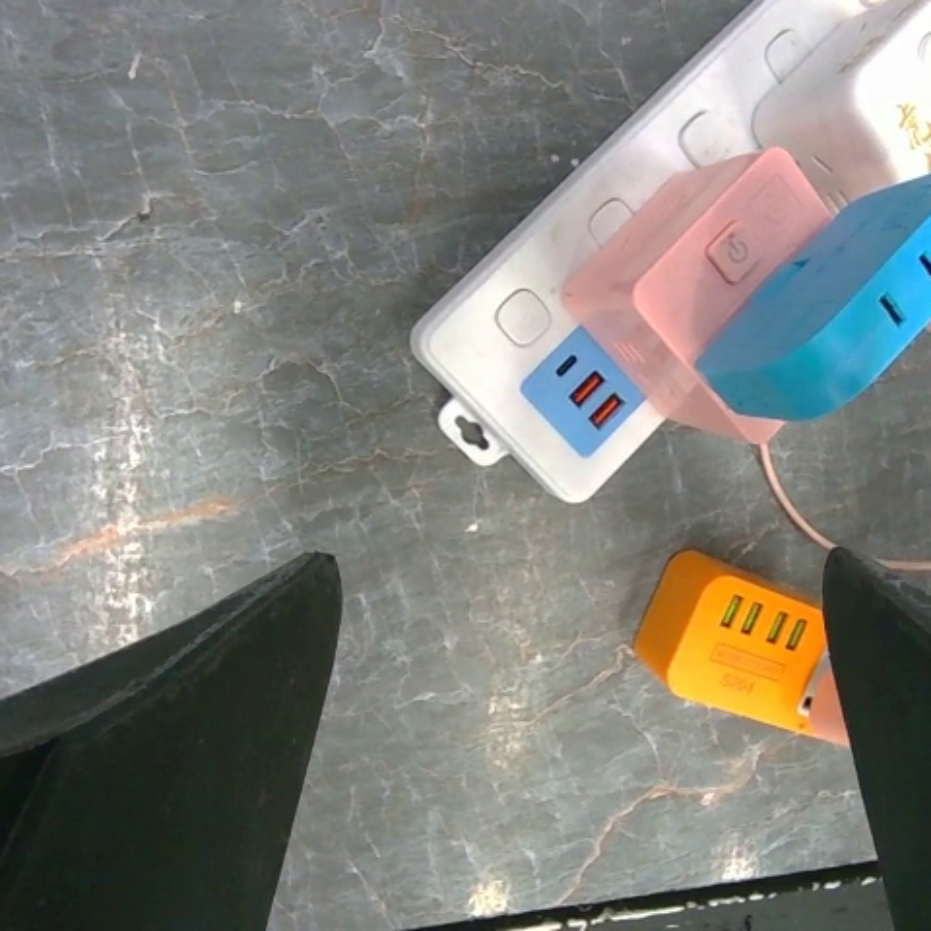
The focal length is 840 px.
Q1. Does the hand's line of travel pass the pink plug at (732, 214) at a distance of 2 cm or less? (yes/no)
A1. no

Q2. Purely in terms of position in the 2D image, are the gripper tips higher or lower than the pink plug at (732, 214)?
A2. lower

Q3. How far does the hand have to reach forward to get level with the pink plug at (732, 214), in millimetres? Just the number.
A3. 107

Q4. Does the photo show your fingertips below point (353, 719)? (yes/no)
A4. no

